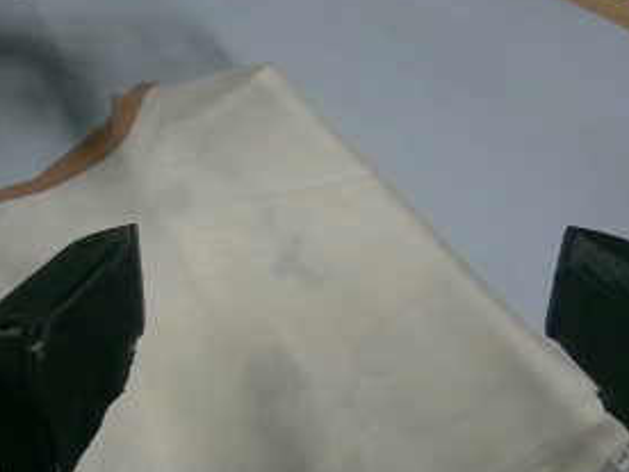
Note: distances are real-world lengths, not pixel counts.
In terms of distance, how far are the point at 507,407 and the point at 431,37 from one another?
28.0cm

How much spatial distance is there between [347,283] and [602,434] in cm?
11.0

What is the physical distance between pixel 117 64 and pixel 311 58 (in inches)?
5.39

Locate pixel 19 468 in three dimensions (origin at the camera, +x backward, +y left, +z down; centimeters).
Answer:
(-6.2, 3.8, 3.0)

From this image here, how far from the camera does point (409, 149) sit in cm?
28.5

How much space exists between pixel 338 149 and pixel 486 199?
8.5 cm

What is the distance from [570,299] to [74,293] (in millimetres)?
81

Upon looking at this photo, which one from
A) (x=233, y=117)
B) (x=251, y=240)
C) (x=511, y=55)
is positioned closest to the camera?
(x=251, y=240)

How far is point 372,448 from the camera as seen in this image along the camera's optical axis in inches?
7.04

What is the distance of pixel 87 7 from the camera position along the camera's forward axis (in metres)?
0.40

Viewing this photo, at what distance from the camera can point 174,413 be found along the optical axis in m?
0.18

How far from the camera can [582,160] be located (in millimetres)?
282

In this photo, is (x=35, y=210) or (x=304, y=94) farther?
(x=304, y=94)

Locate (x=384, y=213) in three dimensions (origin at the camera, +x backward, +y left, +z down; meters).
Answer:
(-0.252, -0.035, -0.012)

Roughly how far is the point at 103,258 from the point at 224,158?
0.20 meters

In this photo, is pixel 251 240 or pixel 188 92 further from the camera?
pixel 188 92

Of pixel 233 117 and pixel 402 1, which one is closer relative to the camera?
pixel 233 117

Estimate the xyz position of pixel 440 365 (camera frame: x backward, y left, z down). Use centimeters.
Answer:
(-19.9, -5.0, 5.1)

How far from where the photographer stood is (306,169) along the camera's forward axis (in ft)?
0.89

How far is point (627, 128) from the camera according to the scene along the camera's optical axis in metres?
0.30

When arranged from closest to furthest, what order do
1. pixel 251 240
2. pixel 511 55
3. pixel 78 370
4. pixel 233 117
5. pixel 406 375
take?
pixel 78 370, pixel 406 375, pixel 251 240, pixel 233 117, pixel 511 55

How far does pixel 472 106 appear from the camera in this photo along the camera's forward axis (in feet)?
1.03

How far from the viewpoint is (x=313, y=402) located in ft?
0.62
